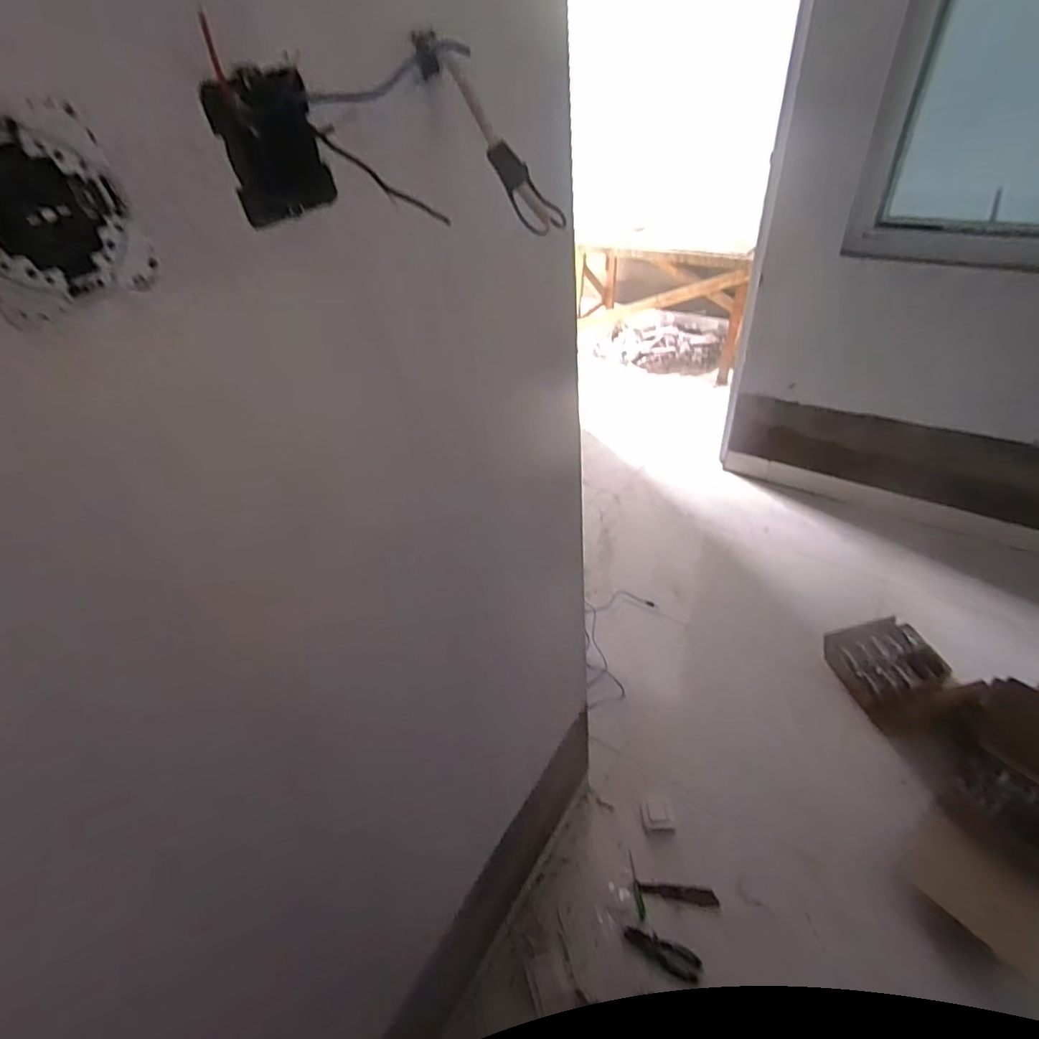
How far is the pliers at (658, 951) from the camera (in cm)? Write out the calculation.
Edges: (622, 931), (702, 973)
Real span across the view ≈ 19.8 cm
Apparent span = sqrt((702 - 622)^2 + (973 - 931)^2) = 90 px
Focal length ≈ 550 px
Depth = focal length * real span / apparent span = 550 * 19.8 / 90 = 121.0 cm
